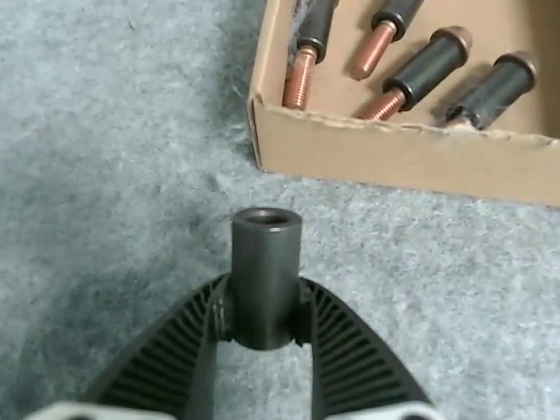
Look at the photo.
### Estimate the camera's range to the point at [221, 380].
Roughly 148 mm.

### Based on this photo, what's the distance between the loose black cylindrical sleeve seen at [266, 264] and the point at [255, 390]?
About 63 mm apart.

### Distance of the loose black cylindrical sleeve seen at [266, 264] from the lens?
The depth is 108 mm.

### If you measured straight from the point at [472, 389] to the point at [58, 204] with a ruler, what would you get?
I get 174 mm.

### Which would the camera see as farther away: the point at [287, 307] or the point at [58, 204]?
It's the point at [58, 204].

